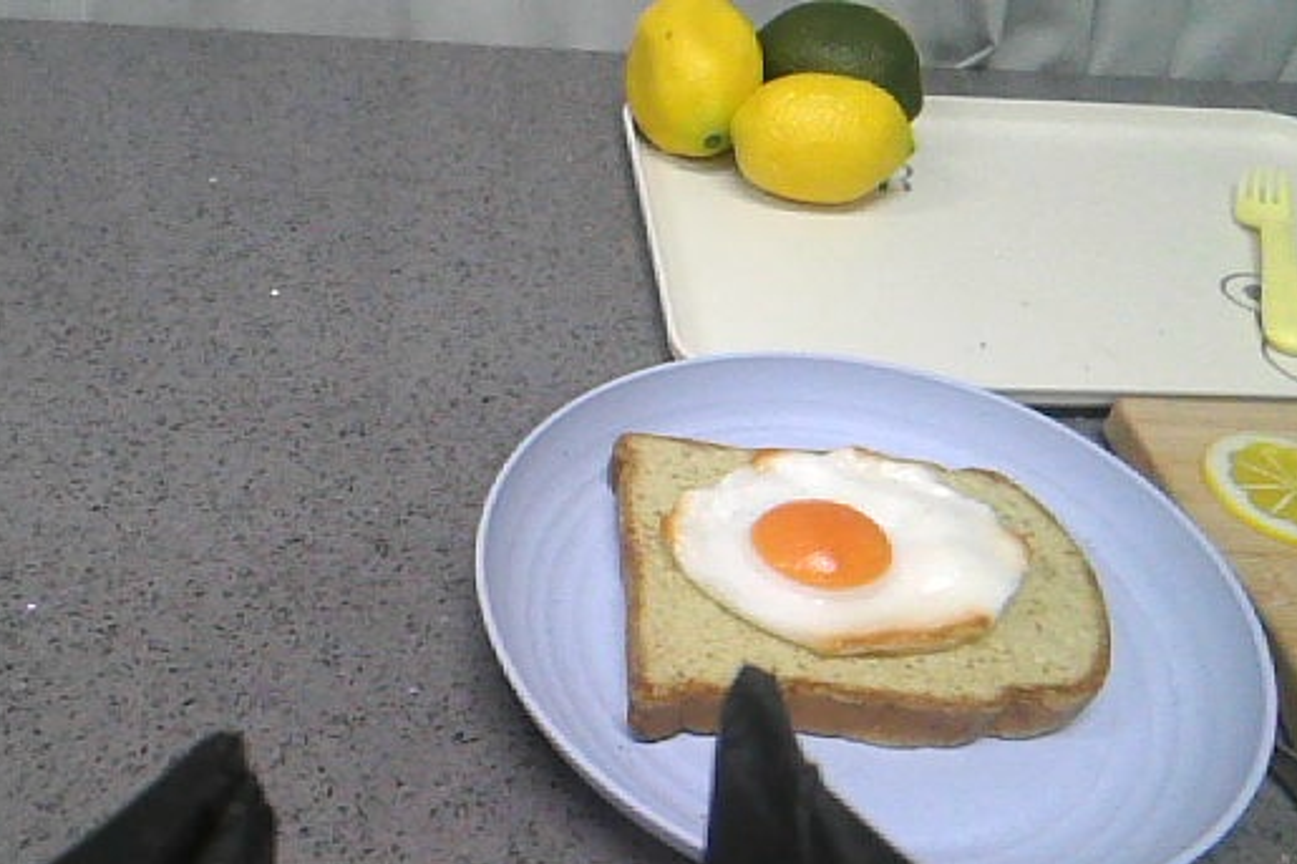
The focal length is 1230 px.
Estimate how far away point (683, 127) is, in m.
0.593
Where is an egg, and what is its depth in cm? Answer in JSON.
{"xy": [844, 552], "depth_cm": 35.8}
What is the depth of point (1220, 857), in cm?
33.4
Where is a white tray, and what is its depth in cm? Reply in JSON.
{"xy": [1061, 263], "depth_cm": 56.3}
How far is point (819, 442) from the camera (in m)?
0.438
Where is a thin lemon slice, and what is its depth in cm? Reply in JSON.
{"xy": [1257, 472], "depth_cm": 42.4}
